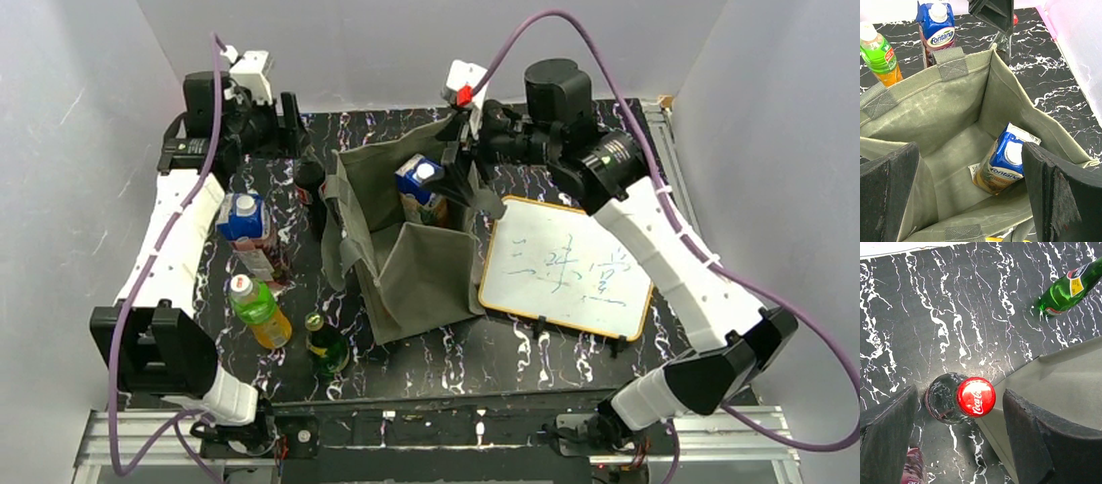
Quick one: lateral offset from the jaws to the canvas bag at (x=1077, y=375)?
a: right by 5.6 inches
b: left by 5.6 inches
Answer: a
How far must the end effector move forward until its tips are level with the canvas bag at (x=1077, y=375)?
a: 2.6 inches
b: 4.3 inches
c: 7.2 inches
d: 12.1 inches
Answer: a
